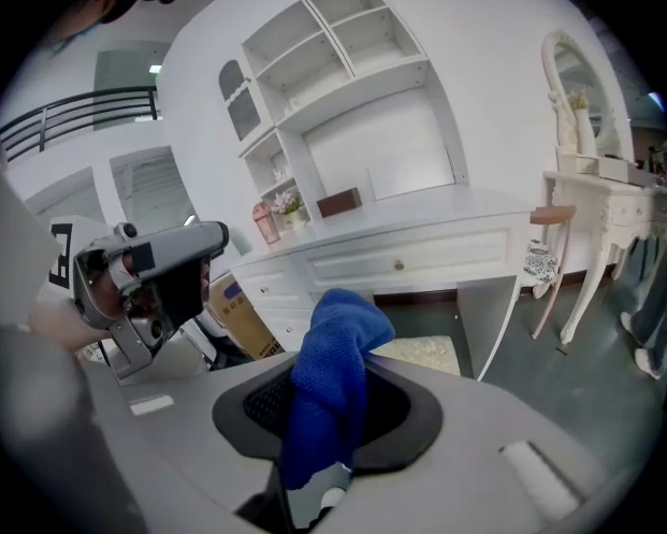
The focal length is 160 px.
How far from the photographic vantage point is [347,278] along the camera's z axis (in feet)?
1.463

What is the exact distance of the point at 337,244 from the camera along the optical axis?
399mm

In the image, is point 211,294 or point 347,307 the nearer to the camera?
point 347,307

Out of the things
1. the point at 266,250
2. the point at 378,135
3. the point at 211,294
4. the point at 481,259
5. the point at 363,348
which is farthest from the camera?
the point at 211,294

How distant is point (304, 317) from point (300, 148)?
0.848m

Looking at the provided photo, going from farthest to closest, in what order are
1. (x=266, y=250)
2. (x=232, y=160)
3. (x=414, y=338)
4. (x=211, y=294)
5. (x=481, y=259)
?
(x=232, y=160) → (x=211, y=294) → (x=266, y=250) → (x=414, y=338) → (x=481, y=259)

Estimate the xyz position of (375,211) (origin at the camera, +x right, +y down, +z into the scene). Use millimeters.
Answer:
(146, -194, 540)

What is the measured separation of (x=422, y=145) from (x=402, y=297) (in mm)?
930

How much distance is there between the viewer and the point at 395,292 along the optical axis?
3.617ft

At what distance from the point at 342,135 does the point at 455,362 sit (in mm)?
1062

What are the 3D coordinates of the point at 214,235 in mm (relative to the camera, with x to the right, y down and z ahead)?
(-100, -27, 117)

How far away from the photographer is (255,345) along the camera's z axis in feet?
3.220

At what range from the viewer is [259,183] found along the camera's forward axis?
2.704ft

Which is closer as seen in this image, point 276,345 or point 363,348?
point 363,348

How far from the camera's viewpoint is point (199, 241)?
0.341 ft

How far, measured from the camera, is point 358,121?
2.208ft

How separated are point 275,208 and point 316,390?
2.856ft

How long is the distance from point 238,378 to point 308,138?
1089 millimetres

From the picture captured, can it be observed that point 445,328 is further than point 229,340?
No

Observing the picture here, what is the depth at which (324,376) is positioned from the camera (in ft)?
0.236

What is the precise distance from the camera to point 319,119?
676 mm

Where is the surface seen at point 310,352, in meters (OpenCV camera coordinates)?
(-0.012, 0.046, 0.081)

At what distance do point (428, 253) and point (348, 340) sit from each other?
1.056 feet
